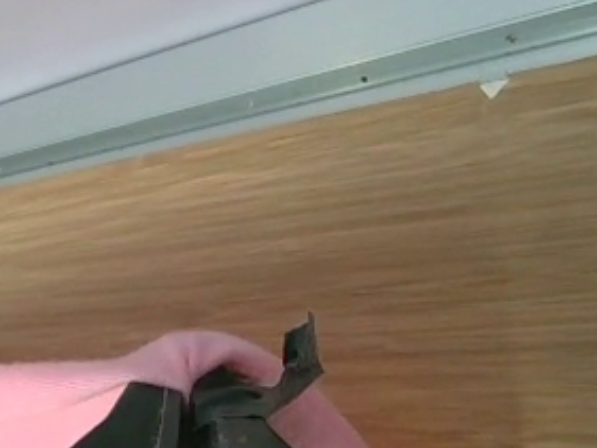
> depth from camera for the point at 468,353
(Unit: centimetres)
19.8
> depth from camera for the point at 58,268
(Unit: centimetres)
27.3
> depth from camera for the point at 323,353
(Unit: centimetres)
21.8
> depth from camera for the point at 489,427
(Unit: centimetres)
19.4
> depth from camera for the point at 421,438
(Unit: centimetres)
20.2
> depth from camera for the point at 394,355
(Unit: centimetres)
20.8
